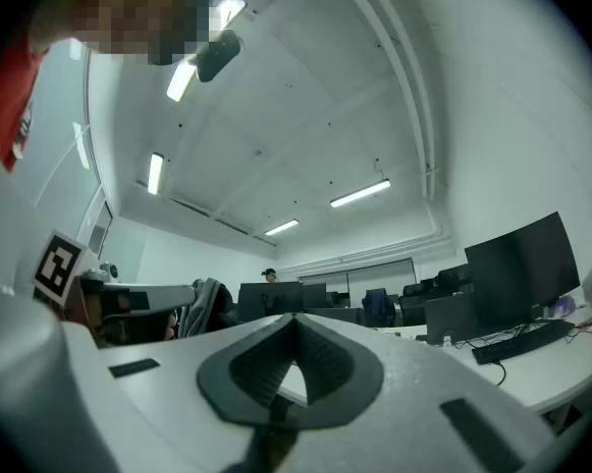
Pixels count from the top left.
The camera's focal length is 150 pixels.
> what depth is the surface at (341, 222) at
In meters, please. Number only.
4.339
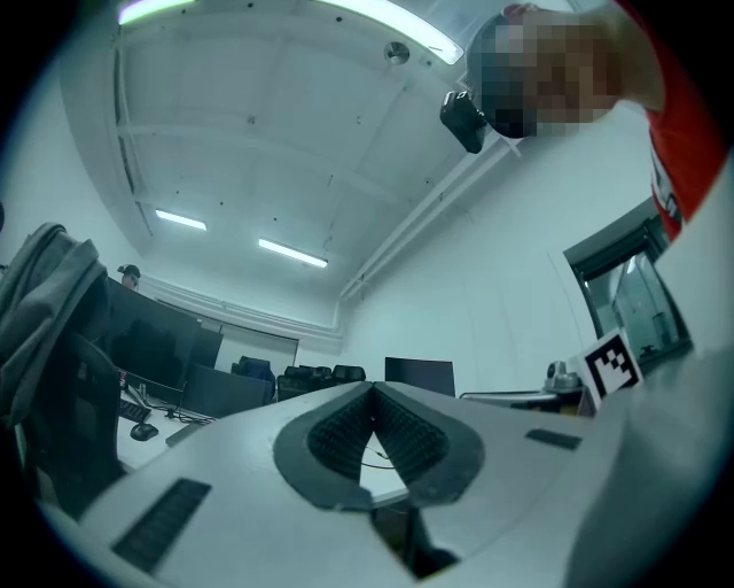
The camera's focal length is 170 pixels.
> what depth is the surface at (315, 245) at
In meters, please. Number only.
3.166
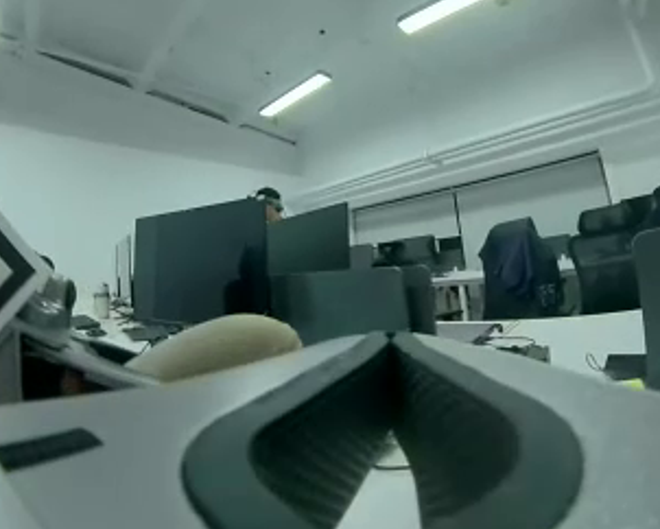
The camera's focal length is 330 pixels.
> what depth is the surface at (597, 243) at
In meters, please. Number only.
1.595
